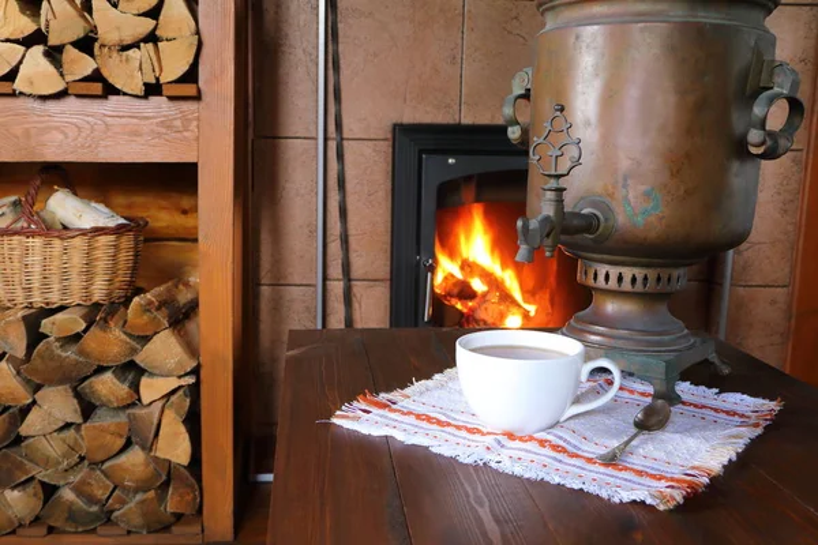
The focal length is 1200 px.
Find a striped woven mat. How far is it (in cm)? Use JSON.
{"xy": [578, 435], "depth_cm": 96.2}
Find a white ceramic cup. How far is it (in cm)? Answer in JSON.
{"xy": [526, 380], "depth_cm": 93.4}
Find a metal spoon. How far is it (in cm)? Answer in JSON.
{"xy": [642, 424], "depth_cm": 97.3}
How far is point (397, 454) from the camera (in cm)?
94.8
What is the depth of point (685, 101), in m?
1.060
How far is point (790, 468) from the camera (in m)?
0.944
